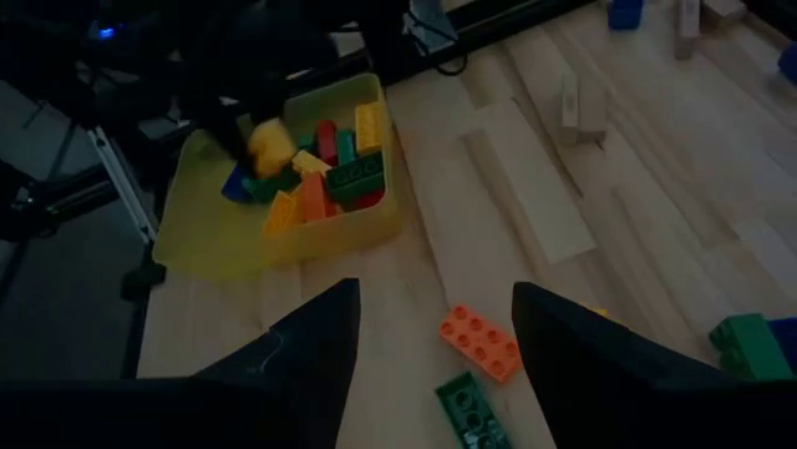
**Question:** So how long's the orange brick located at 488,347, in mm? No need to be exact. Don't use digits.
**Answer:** sixty-four millimetres

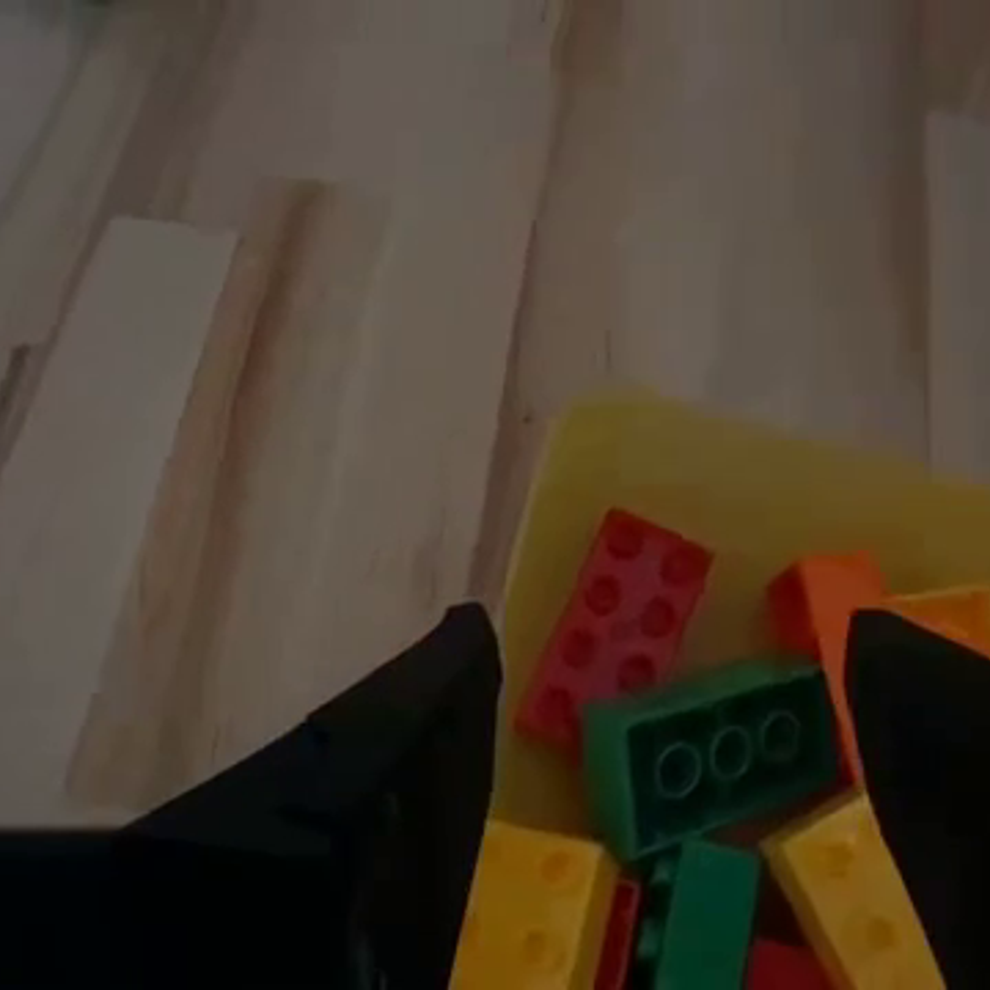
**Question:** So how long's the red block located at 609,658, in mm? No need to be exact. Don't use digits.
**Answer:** sixty-three millimetres

